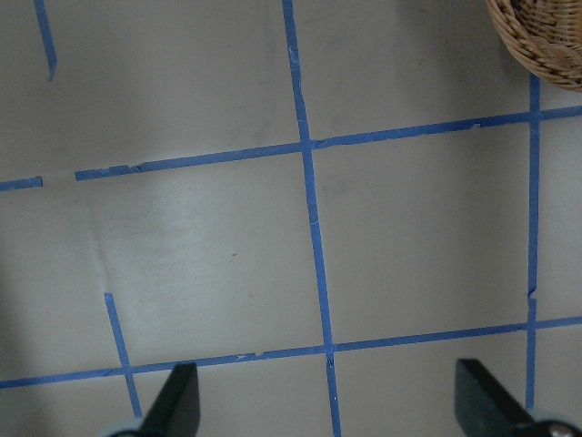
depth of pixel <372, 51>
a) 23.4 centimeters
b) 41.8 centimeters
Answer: b)
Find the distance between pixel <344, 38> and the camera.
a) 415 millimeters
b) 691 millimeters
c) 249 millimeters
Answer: a)
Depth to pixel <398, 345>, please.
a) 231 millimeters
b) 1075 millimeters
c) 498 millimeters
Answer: c)
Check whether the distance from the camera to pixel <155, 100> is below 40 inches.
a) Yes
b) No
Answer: a)
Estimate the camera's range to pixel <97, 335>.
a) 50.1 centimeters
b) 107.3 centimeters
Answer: a)
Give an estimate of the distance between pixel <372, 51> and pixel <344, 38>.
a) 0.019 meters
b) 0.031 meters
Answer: b)
